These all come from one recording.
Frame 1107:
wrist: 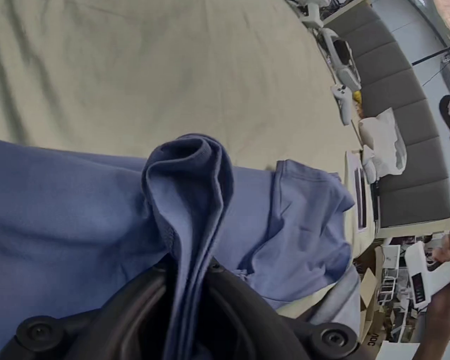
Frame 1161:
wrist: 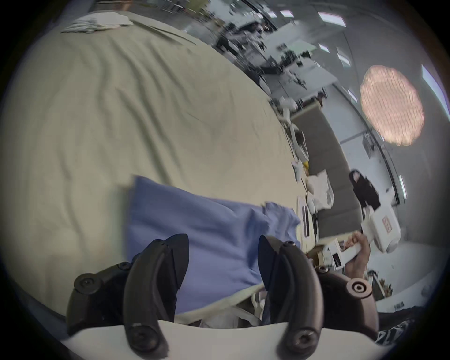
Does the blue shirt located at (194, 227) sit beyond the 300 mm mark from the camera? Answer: nope
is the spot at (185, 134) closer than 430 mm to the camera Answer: yep
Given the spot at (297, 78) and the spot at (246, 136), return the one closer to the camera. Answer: the spot at (246, 136)
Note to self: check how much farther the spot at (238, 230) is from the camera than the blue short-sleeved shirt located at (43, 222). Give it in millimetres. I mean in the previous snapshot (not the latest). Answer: 100 mm
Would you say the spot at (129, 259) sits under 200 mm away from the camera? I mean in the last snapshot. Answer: yep
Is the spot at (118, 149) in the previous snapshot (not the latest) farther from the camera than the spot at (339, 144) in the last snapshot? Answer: nope
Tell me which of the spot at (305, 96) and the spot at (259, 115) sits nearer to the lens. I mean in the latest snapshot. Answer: the spot at (259, 115)
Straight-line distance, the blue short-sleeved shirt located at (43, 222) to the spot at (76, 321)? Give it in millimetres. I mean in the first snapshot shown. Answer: 61 mm
